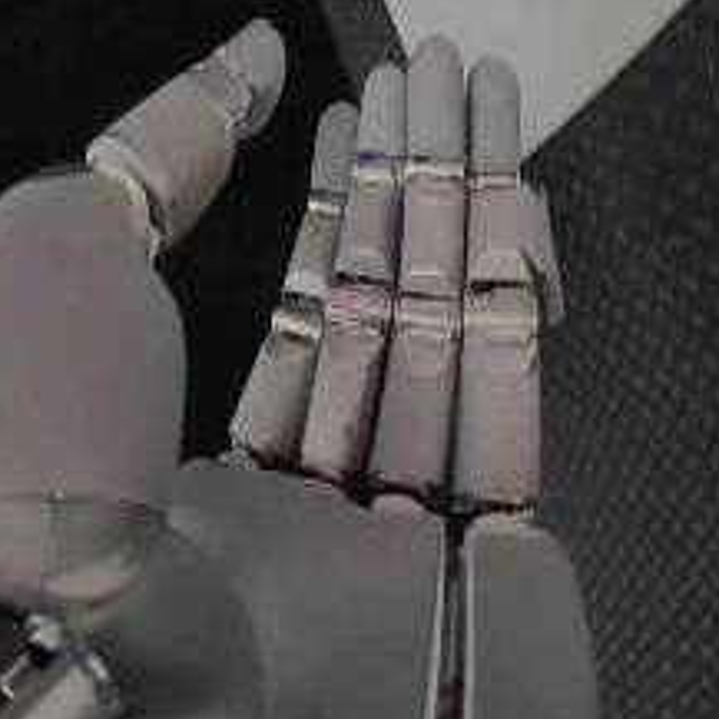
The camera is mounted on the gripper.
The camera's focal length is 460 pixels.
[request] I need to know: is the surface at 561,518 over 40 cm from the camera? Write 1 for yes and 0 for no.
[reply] 0
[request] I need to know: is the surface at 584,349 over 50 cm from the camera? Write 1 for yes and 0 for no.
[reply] 0
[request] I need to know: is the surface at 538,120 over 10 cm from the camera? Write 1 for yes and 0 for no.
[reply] 1
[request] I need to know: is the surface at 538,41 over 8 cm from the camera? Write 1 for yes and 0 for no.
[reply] 1
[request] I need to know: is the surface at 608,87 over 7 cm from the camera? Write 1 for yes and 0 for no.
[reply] 1
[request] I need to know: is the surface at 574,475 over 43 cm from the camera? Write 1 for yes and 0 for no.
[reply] 0
